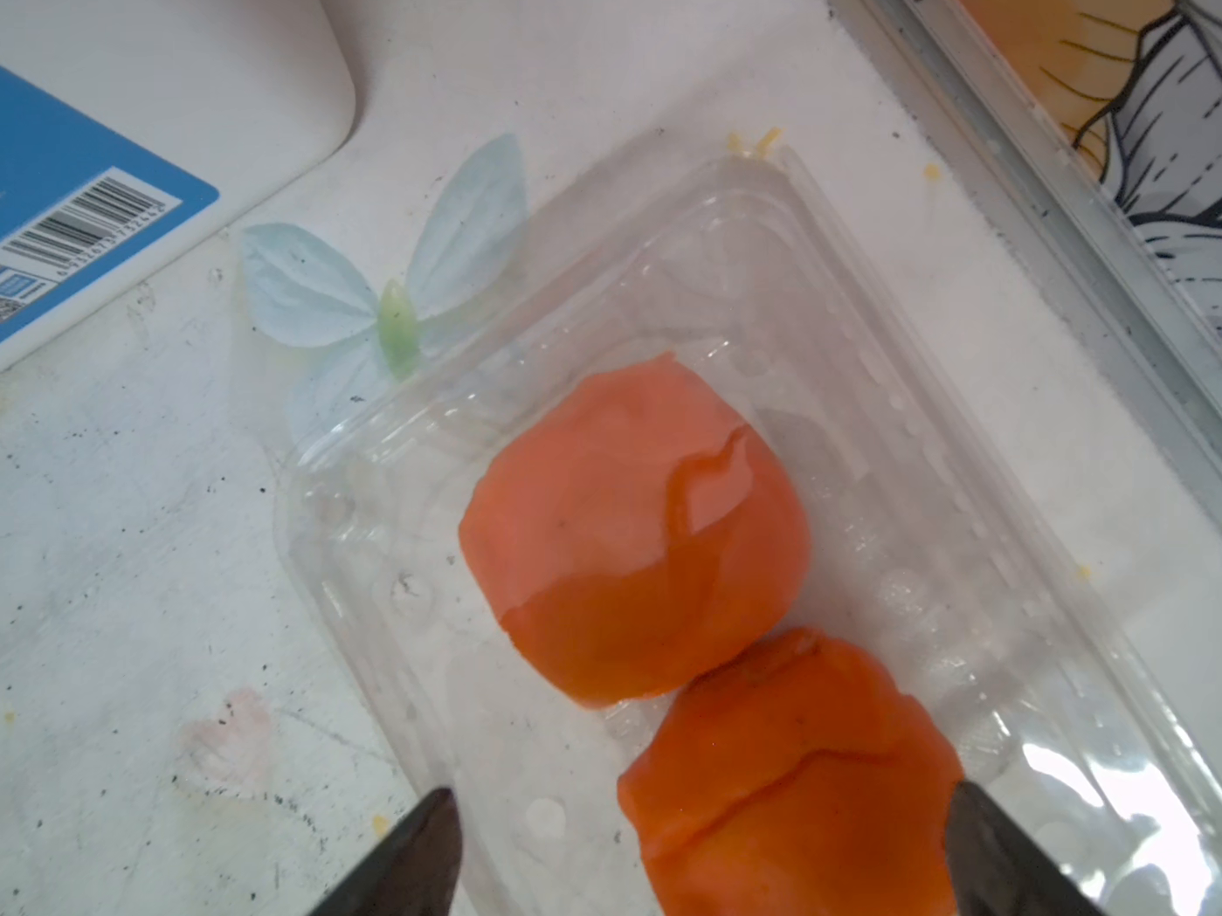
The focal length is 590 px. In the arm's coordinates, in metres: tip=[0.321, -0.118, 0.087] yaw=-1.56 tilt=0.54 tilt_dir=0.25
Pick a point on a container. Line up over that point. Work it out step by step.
Container: pixel (715, 269)
Where the gripper would land: (722, 735)
Gap right in the image ≈ -0.009 m
Gap up in the image ≈ 0.119 m
Image right, in the arm's axes = (cos(yaw), sin(yaw)) = (cos(-1.56), sin(-1.56)) = (0.011, -1.000)
Image up, in the arm's axes = (-sin(yaw), cos(yaw)) = (1.000, 0.011)
Move = gap right × image right + gap up × image up = -0.009 × (0.011, -1.000) + 0.119 × (1.000, 0.011) = (0.119, 0.010) m
Target = tip + move = (0.321, -0.118) + (0.119, 0.010) = (0.440, -0.108) m
Distance to move = √(0.119² + 0.010²) = 0.119 m
Already lined up (within 0.02 m)? 0.119 ≥ 0.02, so no
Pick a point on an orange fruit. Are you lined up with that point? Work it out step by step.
Orange fruit: pixel (634, 534)
Where the gripper would land: (722, 735)
Gap right in the image ≈ -0.019 m
Gap up in the image ≈ 0.040 m
Image right, in the arm's axes = (cos(yaw), sin(yaw)) = (cos(-1.56), sin(-1.56)) = (0.011, -1.000)
Image up, in the arm's axes = (-sin(yaw), cos(yaw)) = (1.000, 0.011)
Move = gap right × image right + gap up × image up = -0.019 × (0.011, -1.000) + 0.040 × (1.000, 0.011) = (0.040, 0.019) m
Target = tip + move = (0.321, -0.118) + (0.040, 0.019) = (0.361, -0.099) m
Distance to move = √(0.040² + 0.019²) = 0.044 m
Lined up (within 0.02 m)? 0.044 ≥ 0.02, so no
